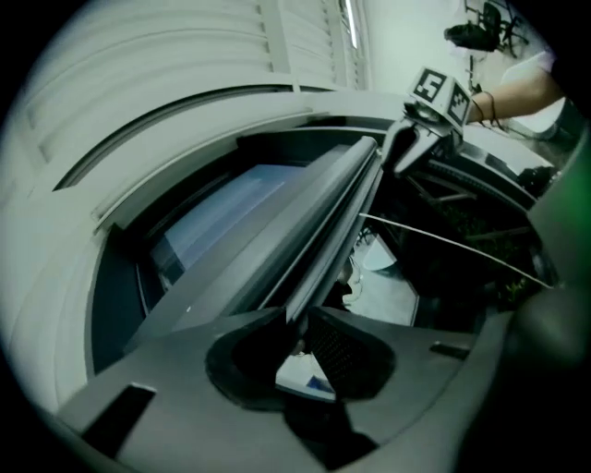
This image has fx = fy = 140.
Distance of the thin rail @ (337, 208) from the lens? Answer in centimeters. No need to be exact. Just the number.
18
Estimate the camera's range to the spot at pixel (348, 135). Answer in centimeters. No need to be exact. Just the number.
40
Which is farther from the spot the photo was taken from, the spot at pixel (278, 231) or the spot at pixel (259, 115)?
spot at pixel (259, 115)
How far into the scene is the spot at pixel (324, 252), counting from the camera? Answer in centimeters. No need to be exact. Just the number.
14
Quick one: the spot at pixel (328, 140) nearer the lens than the spot at pixel (223, 285)? (yes/no)
no
Camera distance of the spot at pixel (301, 223)? Answer in centimeters. No need to be exact. Just the number.
14
